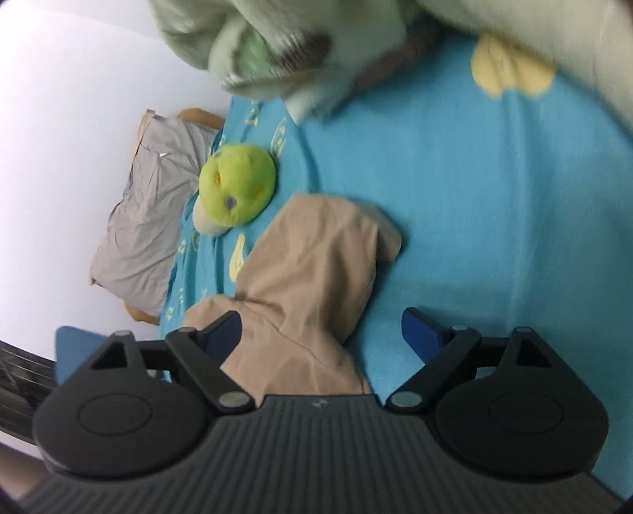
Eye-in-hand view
What's the z-distance of the spot at pixel [327, 242] from the camera (cm)? Digits only.
=> 18.0
Find the depth of the spot at pixel [172, 264]. I need it in cm. Digits only.
=> 89.5
Is the spot at pixel [368, 272] more remote from the camera than the spot at pixel [495, 159]? Answer yes or no.
=> yes
Compute the depth of the spot at pixel [294, 406] in camera coordinates. I need it in cm. Digits only.
=> 5.5
Guess how far the spot at pixel [276, 341] is from the lens. I need it in cm. Digits only.
=> 19.1
is the spot at pixel [398, 168] further away than 10 centimetres from cam
Answer yes or no.
=> yes
